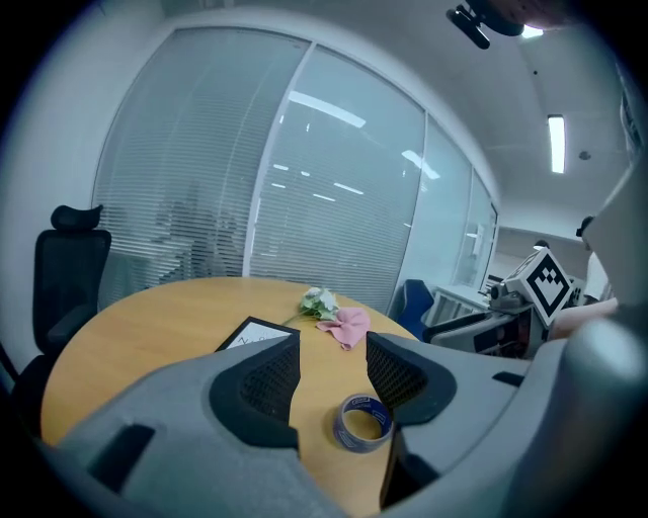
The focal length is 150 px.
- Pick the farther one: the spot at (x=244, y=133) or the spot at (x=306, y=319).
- The spot at (x=244, y=133).
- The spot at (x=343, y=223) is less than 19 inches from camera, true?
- No.
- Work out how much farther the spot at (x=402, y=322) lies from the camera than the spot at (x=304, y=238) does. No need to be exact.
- Approximately 12 inches.
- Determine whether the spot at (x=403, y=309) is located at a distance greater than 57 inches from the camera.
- No.
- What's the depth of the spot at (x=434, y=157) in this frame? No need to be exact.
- Approximately 41 inches.
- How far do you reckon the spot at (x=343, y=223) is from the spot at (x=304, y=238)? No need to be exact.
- Approximately 10 inches.
